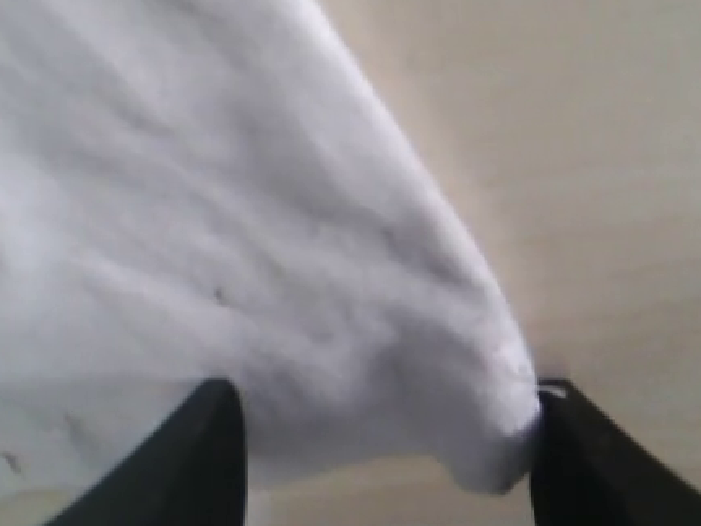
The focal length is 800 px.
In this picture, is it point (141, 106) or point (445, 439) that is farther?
point (445, 439)

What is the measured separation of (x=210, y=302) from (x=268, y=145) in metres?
0.033

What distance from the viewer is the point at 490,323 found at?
101mm

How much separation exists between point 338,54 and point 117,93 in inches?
0.86

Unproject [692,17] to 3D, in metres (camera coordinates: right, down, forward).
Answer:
(0.030, -0.022, 0.069)

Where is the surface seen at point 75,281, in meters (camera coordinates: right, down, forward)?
(-0.036, 0.002, 0.107)

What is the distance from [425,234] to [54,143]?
4.1 cm

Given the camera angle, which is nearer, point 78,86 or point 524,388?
point 78,86

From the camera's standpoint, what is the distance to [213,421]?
0.335ft

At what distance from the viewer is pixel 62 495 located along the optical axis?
0.163 m

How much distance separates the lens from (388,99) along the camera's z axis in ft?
0.262

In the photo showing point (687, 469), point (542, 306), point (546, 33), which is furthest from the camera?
point (687, 469)

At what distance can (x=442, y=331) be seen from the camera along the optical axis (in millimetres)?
104

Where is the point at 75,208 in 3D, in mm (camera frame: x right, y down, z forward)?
(-32, -6, 95)

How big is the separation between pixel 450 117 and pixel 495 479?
0.063 m

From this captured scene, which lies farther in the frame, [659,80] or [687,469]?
[687,469]

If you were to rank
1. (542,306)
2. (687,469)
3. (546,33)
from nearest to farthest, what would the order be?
(546,33), (542,306), (687,469)

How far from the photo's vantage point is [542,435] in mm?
117

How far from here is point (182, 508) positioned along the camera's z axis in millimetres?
89

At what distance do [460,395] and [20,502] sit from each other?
4.10 inches

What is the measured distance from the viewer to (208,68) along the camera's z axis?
2.93 inches

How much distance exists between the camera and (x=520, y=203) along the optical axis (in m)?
0.089

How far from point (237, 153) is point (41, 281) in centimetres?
4.0
